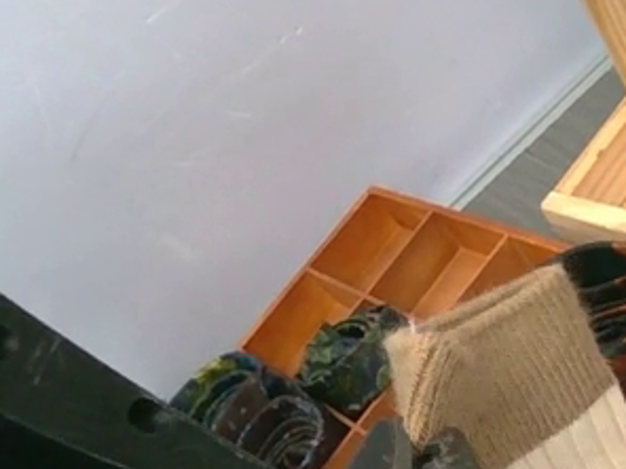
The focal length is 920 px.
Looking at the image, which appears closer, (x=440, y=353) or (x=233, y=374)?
(x=440, y=353)

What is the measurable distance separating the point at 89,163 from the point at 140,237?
7.2 centimetres

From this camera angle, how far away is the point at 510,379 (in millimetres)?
145

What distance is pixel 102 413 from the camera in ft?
0.596

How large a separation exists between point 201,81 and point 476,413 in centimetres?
61.4

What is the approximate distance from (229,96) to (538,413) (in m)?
0.615

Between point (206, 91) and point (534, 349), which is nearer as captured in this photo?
point (534, 349)

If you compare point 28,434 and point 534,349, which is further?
point 28,434

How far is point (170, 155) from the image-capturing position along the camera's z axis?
2.437ft

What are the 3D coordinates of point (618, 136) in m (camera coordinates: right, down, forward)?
(0.209, -0.067, 0.613)

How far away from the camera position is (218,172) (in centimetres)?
76.1

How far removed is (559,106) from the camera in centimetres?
77.1

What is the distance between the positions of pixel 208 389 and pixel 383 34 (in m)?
0.319

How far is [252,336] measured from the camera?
0.721 m

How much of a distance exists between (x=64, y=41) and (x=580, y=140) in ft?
1.271

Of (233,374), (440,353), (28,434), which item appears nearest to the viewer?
(440,353)

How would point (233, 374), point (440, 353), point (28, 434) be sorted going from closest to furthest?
point (440, 353)
point (28, 434)
point (233, 374)

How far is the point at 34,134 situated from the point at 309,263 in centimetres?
22.1

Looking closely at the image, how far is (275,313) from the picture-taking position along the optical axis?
28.64 inches

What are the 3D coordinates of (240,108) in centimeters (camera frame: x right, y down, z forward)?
(-5.4, -9.7, 74.7)

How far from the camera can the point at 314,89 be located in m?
0.763

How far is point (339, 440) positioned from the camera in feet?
1.935

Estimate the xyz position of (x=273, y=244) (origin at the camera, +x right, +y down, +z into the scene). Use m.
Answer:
(-0.031, 0.010, 0.802)
